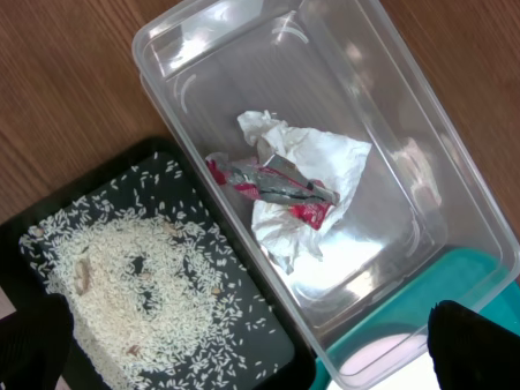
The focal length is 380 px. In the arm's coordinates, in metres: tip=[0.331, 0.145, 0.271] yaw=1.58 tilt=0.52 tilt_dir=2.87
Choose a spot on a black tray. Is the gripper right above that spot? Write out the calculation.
Black tray: at (19, 279)
Going straight down, the gripper lands at: (206, 229)
Error right in the image ≈ -0.169 m
Error up in the image ≈ -0.046 m
Image right, in the arm's axes = (cos(yaw), sin(yaw)) = (cos(1.58), sin(1.58)) = (-0.009, 1.000)
Image up, in the arm's axes = (-sin(yaw), cos(yaw)) = (-1.000, -0.009)
Move = error right × image right + error up × image up = -0.169 × (-0.009, 1.000) + (-0.046) × (-1.000, -0.009) = (0.048, -0.169) m
Target = tip + move = (0.331, 0.145) + (0.048, -0.169) = (0.379, -0.024) m
Distance to move = √(0.048² + (-0.169)²) = 0.176 m
Lined up (within 0.02 m)? 0.176 ≥ 0.02, so no
